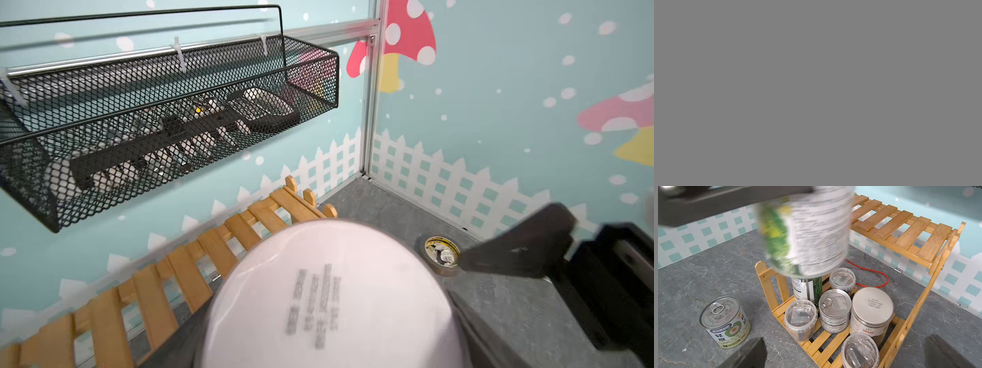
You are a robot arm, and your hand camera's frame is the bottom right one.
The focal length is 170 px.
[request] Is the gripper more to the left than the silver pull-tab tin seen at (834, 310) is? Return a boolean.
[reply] false
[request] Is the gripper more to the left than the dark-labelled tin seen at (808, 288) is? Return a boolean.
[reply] false
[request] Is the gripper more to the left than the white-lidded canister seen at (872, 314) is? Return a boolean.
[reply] true
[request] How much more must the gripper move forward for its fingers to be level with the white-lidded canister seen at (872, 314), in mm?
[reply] around 186 mm
